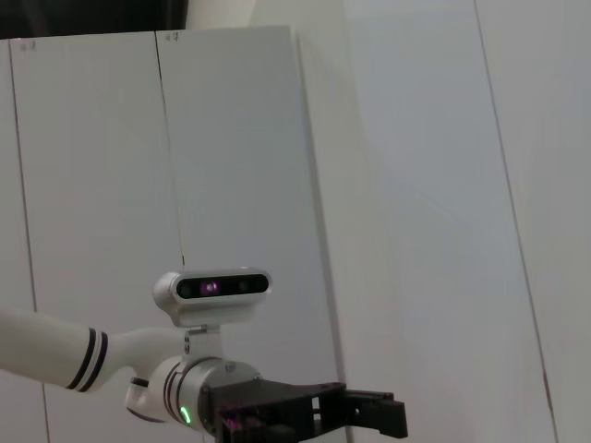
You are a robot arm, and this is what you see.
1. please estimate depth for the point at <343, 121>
Roughly 109 centimetres.
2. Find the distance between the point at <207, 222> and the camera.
Roughly 124 centimetres.
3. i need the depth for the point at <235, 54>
Roughly 132 centimetres.
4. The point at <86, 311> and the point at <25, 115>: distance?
Roughly 44 centimetres.
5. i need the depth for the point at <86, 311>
Roughly 117 centimetres.
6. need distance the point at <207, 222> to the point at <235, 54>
Roughly 41 centimetres.
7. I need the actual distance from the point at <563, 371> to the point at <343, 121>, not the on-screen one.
Roughly 64 centimetres.
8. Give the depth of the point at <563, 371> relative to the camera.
Roughly 59 centimetres.
